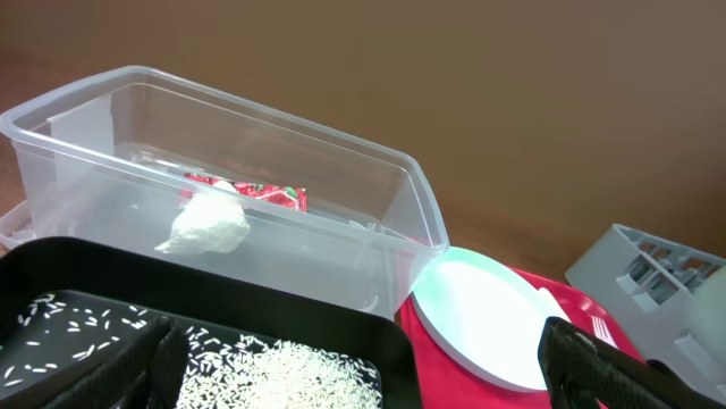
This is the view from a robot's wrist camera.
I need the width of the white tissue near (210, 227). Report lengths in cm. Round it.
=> 5 cm
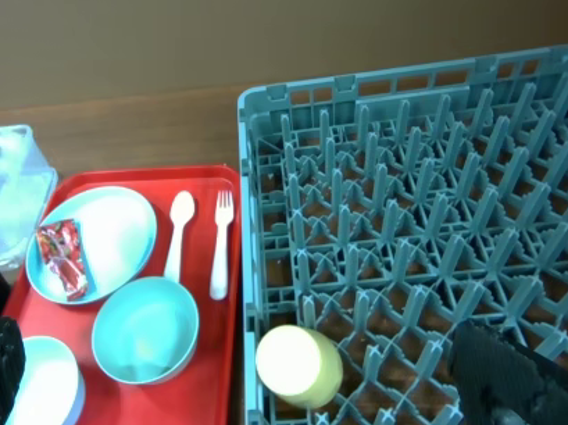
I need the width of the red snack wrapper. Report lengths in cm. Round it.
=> 5 cm
